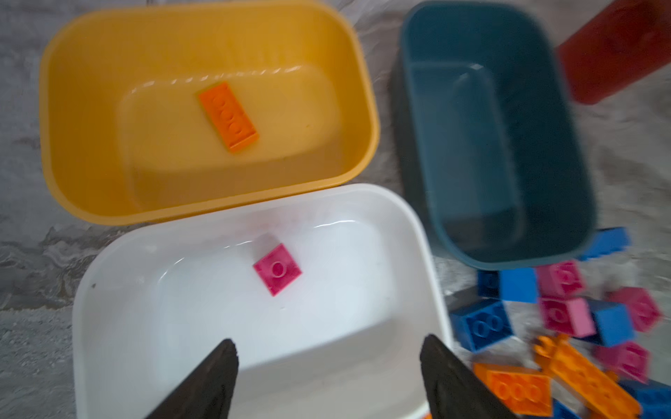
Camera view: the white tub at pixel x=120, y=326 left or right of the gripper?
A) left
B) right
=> A
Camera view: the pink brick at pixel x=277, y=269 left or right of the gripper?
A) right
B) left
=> B
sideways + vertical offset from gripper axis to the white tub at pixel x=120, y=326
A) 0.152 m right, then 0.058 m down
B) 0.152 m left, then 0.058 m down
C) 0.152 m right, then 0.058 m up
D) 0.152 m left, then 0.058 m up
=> B
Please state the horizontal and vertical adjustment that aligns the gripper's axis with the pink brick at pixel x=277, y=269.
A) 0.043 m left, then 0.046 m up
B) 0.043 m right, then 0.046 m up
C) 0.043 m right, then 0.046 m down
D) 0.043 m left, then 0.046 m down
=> D
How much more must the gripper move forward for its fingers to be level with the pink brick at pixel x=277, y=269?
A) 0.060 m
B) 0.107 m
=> B
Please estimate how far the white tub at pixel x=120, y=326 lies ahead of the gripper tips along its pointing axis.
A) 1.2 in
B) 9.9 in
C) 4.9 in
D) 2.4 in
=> D
